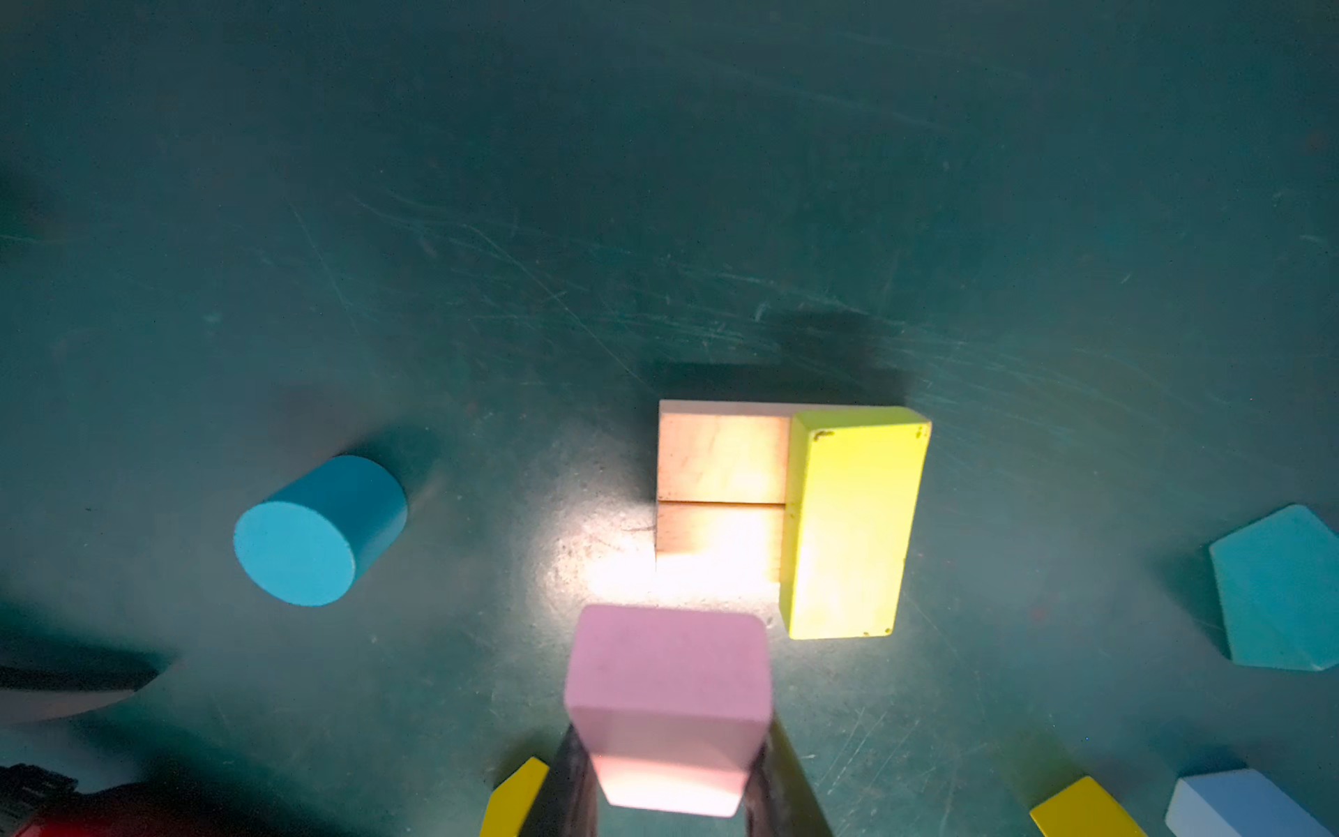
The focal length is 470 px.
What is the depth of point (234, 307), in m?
0.129
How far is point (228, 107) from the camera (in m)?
0.113
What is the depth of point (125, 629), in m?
0.167
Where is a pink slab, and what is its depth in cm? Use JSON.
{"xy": [667, 699], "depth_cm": 7.1}
